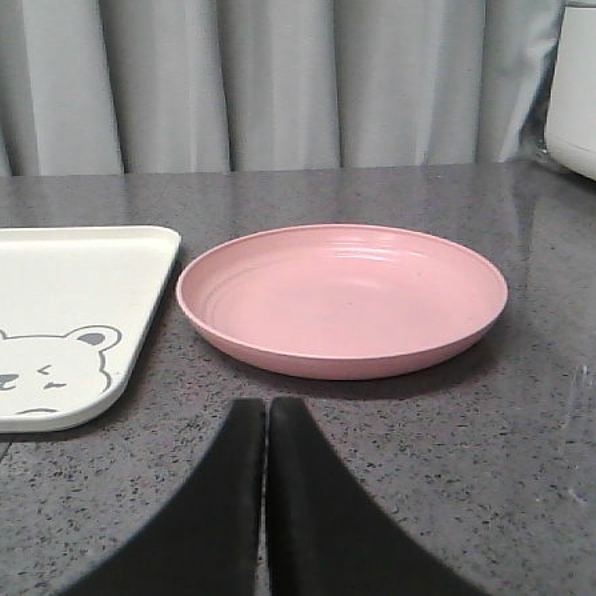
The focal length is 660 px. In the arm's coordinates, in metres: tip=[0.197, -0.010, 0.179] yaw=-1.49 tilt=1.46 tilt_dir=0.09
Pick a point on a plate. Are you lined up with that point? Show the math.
Plate: at (343, 296)
Where the gripper would land if it went straight down: below the picture
Gap right in the picture ≈ 0.047 m
Gap up in the picture ≈ 0.290 m
Picture right, in the arm's axes = (cos(yaw), sin(yaw)) = (cos(-1.49), sin(-1.49)) = (0.081, -0.997)
Picture up, in the arm's axes = (-sin(yaw), cos(yaw)) = (0.997, 0.081)
Move = gap right × picture right + gap up × picture up = 0.047 × (0.081, -0.997) + 0.290 × (0.997, 0.081) = (0.293, -0.023) m
New position = tip + move = (0.197, -0.010) + (0.293, -0.023) = (0.490, -0.033) m
Length of the move = √(0.293² + (-0.023)²) = 0.294 m
Lined up (within 0.02 m)? 0.294 ≥ 0.02, so no
